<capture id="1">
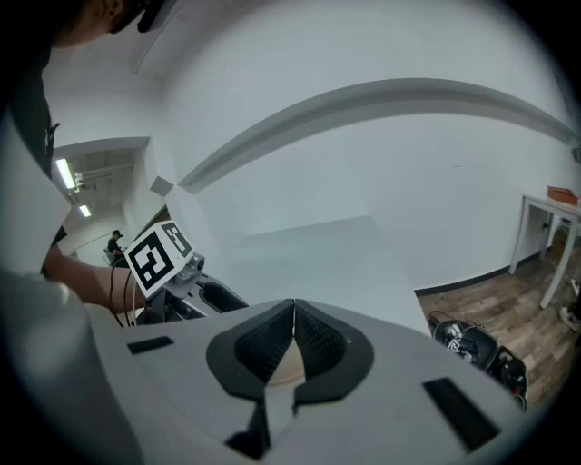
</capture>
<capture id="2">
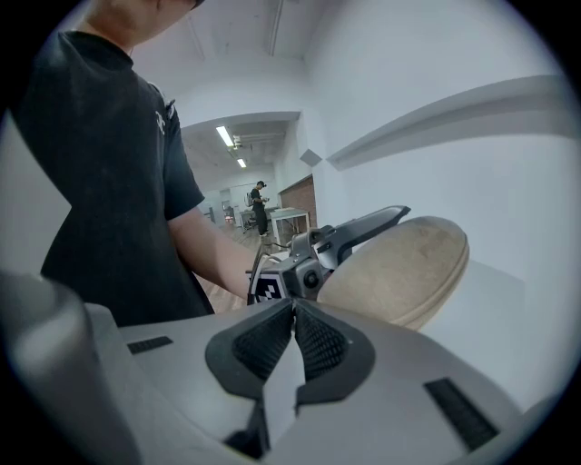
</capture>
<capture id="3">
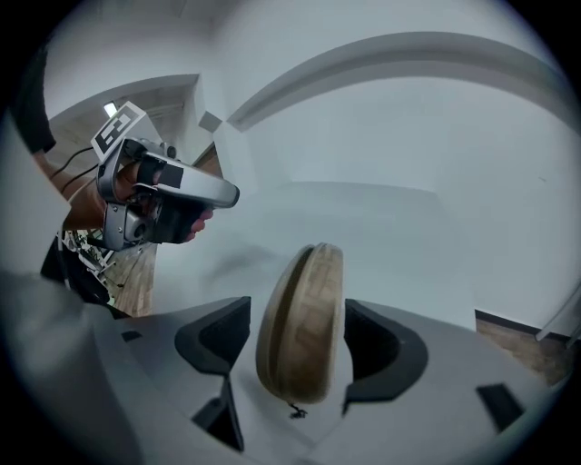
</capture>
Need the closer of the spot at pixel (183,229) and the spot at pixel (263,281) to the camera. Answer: The spot at pixel (183,229).
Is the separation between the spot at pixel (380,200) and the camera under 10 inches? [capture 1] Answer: No.
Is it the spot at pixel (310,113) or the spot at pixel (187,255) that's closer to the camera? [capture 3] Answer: The spot at pixel (187,255).
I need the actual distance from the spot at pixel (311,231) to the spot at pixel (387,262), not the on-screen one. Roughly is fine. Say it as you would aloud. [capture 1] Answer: Twenty inches.
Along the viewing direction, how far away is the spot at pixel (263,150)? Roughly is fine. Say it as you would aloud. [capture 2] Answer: One hundred ninety-three inches.
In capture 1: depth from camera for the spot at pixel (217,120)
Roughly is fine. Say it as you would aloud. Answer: Thirty-one inches.
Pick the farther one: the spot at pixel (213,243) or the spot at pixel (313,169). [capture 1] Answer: The spot at pixel (213,243).
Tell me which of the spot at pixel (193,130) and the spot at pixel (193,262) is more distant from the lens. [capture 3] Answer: The spot at pixel (193,130).
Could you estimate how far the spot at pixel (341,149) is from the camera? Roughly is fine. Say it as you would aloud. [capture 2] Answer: Forty-six inches.
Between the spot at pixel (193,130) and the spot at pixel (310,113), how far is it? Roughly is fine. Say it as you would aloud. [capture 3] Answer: One hundred ten inches.
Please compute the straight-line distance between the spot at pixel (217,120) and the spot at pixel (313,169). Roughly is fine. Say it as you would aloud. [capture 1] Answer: Thirty-four inches.
